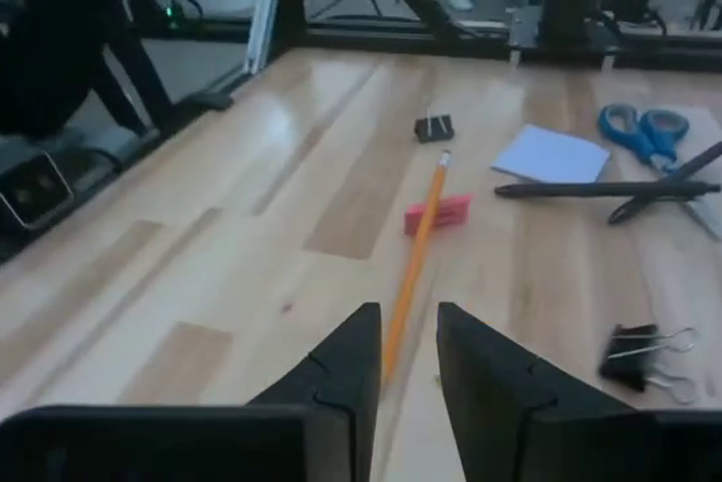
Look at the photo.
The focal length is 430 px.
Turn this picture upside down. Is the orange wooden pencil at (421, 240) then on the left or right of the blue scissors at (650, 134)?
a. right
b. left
a.
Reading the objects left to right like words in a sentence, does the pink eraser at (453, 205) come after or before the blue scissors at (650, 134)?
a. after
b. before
b.
